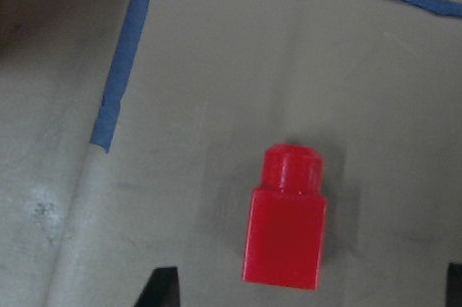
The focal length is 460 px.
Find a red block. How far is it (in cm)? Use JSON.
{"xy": [284, 243], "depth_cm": 18.8}
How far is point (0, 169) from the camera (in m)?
0.224
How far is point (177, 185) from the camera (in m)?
0.223
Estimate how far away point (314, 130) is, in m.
0.225
